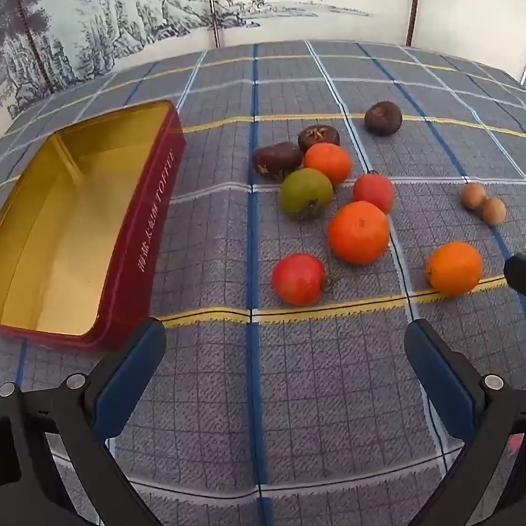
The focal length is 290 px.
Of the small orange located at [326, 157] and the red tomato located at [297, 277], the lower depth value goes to the red tomato.
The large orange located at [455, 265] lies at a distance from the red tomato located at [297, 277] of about 9.6 centimeters.
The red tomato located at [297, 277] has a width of 3.3 centimeters.
